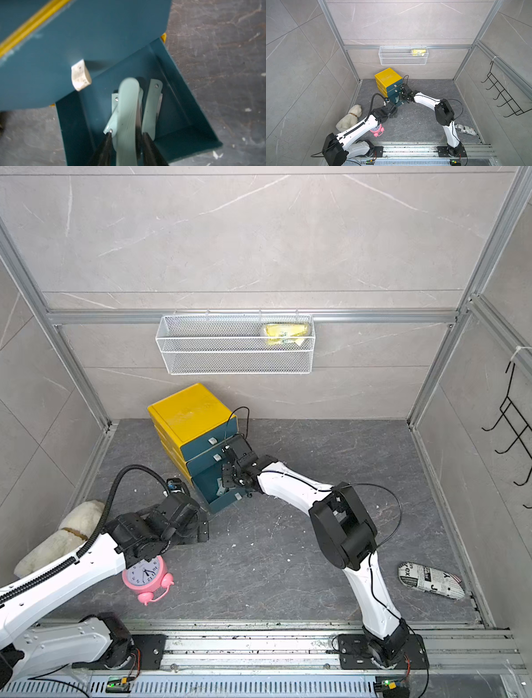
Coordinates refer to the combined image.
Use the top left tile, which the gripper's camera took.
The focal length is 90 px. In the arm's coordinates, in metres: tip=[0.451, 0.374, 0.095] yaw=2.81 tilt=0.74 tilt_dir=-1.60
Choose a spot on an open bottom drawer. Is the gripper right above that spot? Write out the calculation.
Open bottom drawer: at (179, 103)
Spot straight below the gripper: (139, 124)
Error right in the picture ~ 0.067 m
Error up in the picture ~ 0.033 m
Picture right, in the arm's axes = (cos(yaw), sin(yaw)) = (cos(2.81), sin(2.81)) = (-0.946, 0.326)
Picture up, in the arm's axes = (-sin(yaw), cos(yaw)) = (-0.326, -0.946)
Move = error right * picture right + error up * picture up = 0.067 * (-0.946, 0.326) + 0.033 * (-0.326, -0.946) = (-0.074, -0.009) m
Target = tip + move = (0.451, 0.374) + (-0.074, -0.009) = (0.377, 0.365) m
Length of the move = sqrt((-0.074)**2 + (-0.009)**2) = 0.075 m
Lined up (within 0.02 m)? 0.075 >= 0.02, so no
